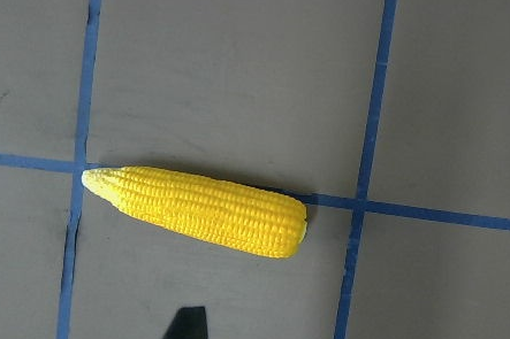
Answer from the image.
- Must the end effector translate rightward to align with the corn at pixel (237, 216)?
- no
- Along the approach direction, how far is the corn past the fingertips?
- 25 cm
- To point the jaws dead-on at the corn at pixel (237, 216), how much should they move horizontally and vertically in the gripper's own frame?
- left: 8 cm; down: 4 cm
